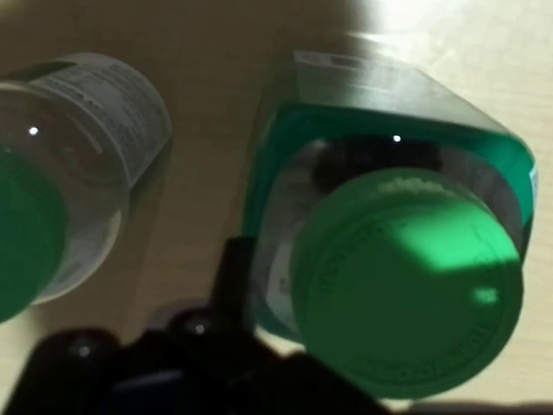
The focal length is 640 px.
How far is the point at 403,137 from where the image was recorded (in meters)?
0.18

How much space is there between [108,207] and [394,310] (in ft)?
0.39

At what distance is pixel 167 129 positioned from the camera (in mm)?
325

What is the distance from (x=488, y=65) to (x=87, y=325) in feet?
0.89

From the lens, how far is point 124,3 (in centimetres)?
32.4

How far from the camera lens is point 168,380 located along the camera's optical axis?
4.47 inches

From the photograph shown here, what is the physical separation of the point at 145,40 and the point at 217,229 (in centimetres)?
10.9

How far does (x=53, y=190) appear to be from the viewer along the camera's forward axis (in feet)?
0.65

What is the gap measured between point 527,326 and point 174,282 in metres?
0.21

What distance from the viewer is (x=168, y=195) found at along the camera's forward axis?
35.7 centimetres

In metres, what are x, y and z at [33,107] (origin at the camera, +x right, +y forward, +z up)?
(-0.081, 0.218, 0.034)

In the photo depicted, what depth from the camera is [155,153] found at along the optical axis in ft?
0.95

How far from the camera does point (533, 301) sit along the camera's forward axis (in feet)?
1.26

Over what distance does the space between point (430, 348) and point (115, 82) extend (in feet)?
0.63

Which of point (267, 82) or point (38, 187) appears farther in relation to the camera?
point (267, 82)

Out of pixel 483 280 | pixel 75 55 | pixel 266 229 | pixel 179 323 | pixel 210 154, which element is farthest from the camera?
pixel 210 154

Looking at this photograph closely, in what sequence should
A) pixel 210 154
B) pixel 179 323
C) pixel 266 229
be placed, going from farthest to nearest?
pixel 210 154
pixel 266 229
pixel 179 323

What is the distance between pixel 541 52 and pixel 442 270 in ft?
0.78

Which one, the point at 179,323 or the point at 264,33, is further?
the point at 264,33

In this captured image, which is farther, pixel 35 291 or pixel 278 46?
pixel 278 46

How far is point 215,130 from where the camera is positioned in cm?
34.5

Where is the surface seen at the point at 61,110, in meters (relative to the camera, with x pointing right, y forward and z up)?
(-0.074, 0.225, 0.034)

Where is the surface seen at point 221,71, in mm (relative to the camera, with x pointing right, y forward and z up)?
(-28, 335, 71)
